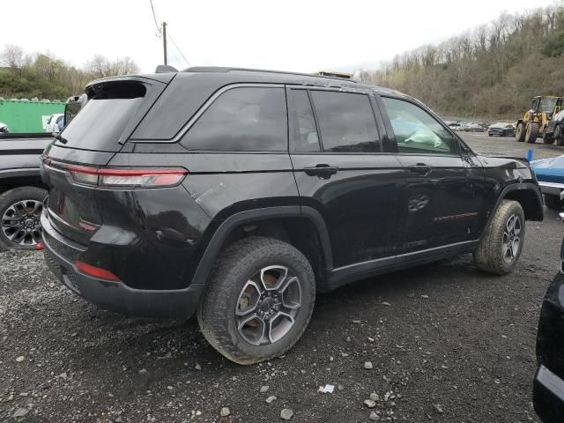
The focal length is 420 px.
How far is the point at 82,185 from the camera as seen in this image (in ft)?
7.52

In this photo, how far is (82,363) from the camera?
2.65m

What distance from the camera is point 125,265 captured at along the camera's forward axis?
221cm

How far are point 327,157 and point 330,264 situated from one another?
0.74 metres

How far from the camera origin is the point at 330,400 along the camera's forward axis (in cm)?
233

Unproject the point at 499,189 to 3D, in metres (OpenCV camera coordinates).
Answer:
(2.09, -0.21, 4.03)

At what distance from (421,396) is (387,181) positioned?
144 cm

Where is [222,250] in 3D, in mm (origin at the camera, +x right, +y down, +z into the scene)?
(-361, 238, 2539)

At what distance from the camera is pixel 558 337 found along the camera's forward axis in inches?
64.7

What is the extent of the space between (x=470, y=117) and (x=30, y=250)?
277 feet

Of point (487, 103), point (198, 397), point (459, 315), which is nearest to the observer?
point (198, 397)

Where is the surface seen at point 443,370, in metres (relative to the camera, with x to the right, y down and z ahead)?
(1.01, 0.99, 2.61)

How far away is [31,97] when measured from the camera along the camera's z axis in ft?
186

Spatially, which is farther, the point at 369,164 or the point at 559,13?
the point at 559,13

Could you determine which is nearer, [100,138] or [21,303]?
[100,138]

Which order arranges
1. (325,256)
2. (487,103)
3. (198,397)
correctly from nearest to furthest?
1. (198,397)
2. (325,256)
3. (487,103)

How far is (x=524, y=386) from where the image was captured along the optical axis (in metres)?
2.47

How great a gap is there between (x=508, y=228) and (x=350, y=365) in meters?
2.51

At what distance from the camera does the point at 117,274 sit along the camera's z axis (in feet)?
7.30

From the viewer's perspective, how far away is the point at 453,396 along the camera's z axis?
2.38 metres

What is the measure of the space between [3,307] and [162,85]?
240 centimetres

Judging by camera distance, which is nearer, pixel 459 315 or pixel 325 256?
pixel 325 256

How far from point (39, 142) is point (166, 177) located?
11.5 feet
